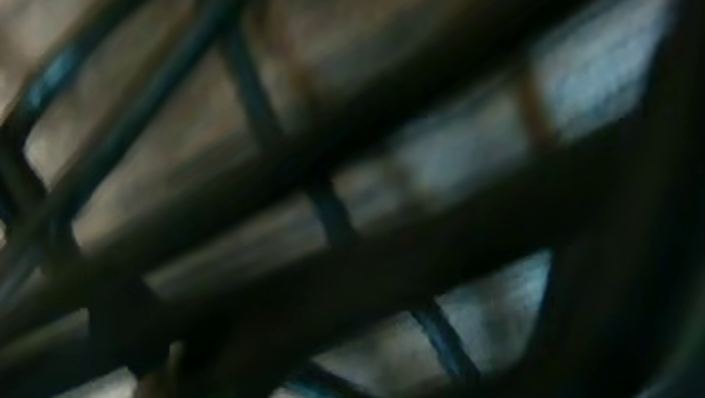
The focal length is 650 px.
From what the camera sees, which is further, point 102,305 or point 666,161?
point 102,305

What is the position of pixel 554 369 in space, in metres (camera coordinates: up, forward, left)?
(-0.027, 0.105, -0.032)

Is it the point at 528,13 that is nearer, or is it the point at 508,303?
the point at 528,13

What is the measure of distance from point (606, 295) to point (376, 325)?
0.037 metres

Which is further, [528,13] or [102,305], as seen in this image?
[102,305]

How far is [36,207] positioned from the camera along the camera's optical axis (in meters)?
0.108

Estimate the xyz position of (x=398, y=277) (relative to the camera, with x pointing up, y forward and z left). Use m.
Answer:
(-0.013, 0.109, -0.007)

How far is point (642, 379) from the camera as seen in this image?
4.16 inches

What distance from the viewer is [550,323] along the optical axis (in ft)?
0.352

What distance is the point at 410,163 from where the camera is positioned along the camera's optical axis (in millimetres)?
103

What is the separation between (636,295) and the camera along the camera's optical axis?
0.096 metres

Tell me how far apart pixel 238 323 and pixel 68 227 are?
3.5cm

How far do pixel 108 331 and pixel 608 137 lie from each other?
0.089 metres

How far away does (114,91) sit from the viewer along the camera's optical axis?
3.94 inches

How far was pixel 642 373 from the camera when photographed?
0.342 ft

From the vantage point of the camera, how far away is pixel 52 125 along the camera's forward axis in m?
0.104

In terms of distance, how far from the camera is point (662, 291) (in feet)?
0.318

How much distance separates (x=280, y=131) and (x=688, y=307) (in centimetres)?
6.6

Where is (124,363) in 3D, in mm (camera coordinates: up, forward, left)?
(-30, 116, 42)

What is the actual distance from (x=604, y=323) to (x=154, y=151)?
0.075 meters

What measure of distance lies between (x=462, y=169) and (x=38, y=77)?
6.9cm
